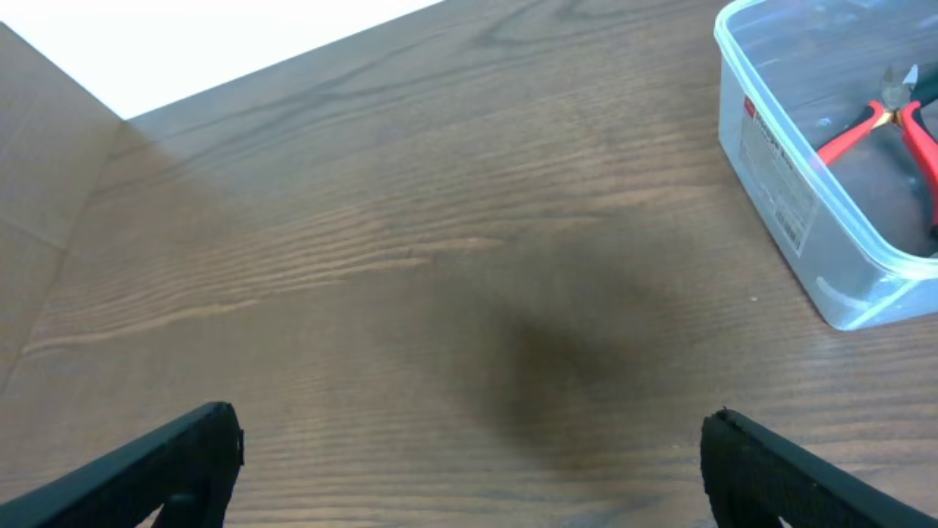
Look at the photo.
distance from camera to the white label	0.25 m
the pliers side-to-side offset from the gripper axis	right: 0.25 m
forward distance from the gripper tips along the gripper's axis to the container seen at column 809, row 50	0.26 m
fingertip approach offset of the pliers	0.22 m
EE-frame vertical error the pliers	up: 0.04 m
